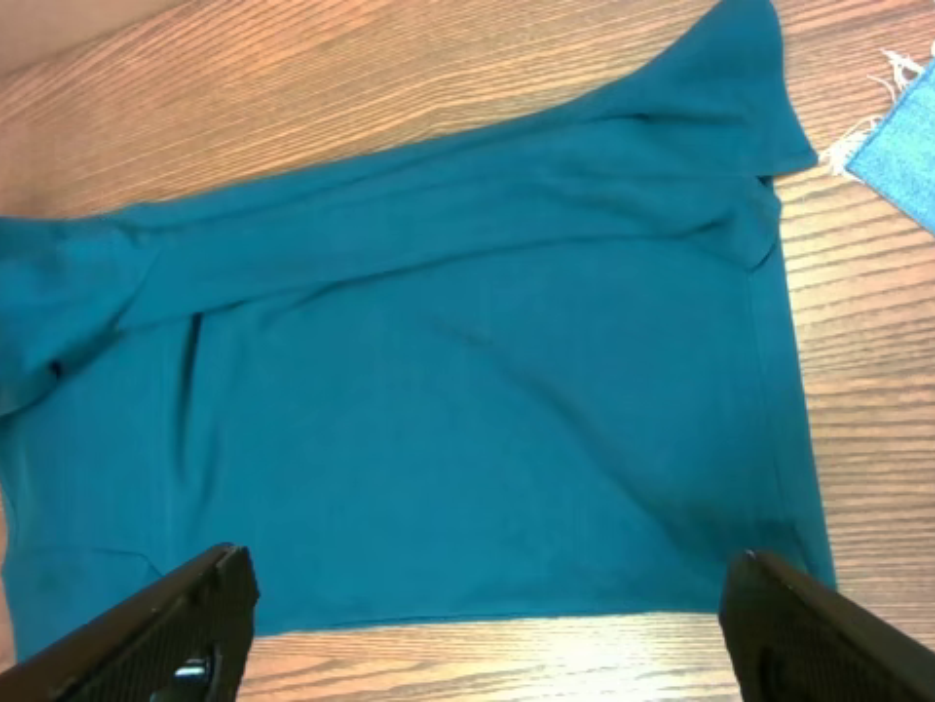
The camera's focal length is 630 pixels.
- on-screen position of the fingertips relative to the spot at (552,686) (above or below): above
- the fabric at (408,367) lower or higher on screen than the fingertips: higher
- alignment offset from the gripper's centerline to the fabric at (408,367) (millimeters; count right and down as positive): [-59, 129]
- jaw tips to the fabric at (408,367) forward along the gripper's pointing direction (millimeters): 332
